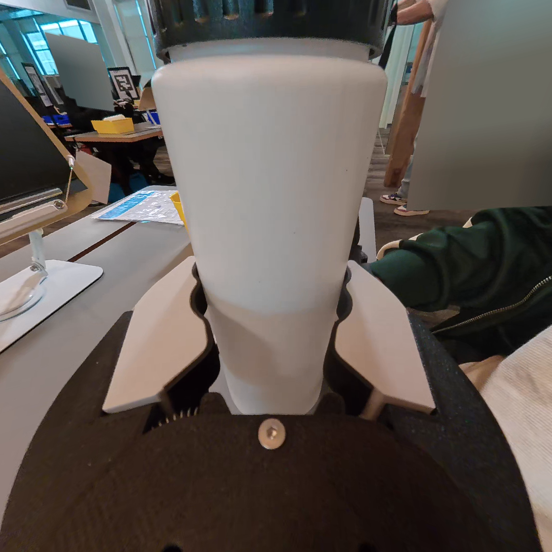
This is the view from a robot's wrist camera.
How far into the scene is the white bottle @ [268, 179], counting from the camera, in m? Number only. 0.064
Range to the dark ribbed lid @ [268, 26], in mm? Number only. 49
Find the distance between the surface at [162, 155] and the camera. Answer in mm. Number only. 4623
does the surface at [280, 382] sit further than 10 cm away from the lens yes
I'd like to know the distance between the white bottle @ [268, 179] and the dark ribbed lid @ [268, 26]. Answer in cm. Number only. 3.0
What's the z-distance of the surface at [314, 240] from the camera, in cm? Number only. 7.8
